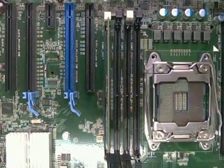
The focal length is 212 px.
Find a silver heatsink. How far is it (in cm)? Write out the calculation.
Location: (28, 151)
Opposite edges: (6, 154), (50, 153)
Span in the image = sqrt((50 - 6)^2 + (154 - 153)^2) = 44 px
Actual span: about 4.4 cm
Distance = focal length * actual span / span in the image = 212 * 4.4 / 44 = 21.2 cm
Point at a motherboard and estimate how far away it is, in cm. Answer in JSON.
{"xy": [99, 127], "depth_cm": 22.4}
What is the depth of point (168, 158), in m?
0.23
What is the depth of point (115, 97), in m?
0.22
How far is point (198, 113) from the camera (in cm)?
22.3
